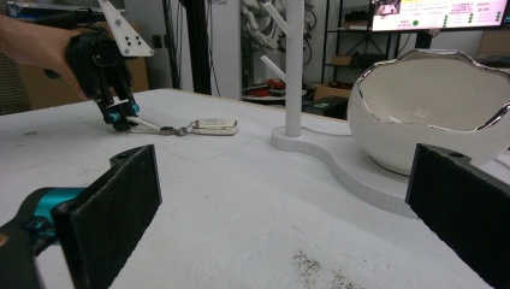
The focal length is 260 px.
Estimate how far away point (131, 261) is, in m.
0.17
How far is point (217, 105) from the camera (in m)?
0.55
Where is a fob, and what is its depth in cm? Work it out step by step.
Location: (218, 127)
Edge pixels: (193, 126), (236, 126)
Size in pixels = 236 - 193 = 43 px
Actual size: about 6.6 cm
Depth = focal length * actual size / size in pixels = 260 * 6.6 / 43 = 39.9 cm
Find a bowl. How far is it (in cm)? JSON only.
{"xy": [430, 99], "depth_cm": 25.3}
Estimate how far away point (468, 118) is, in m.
0.23
